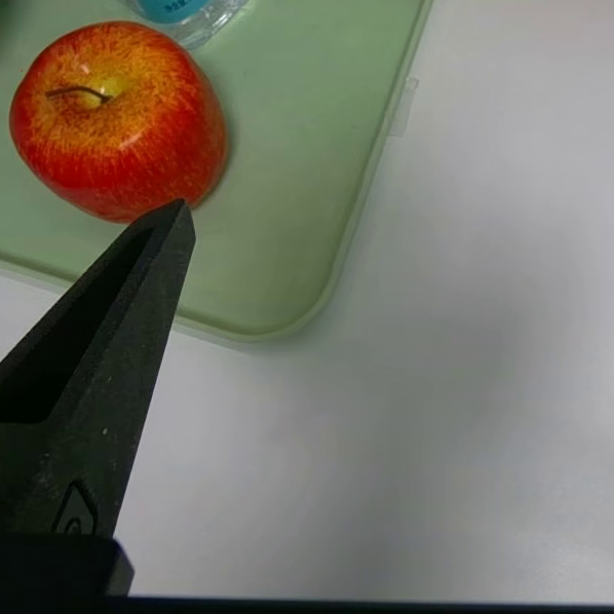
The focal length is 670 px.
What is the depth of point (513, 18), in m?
0.315
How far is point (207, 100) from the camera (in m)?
0.264
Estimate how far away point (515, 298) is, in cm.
27.4
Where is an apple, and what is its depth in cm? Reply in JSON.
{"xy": [117, 119], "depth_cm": 24.3}
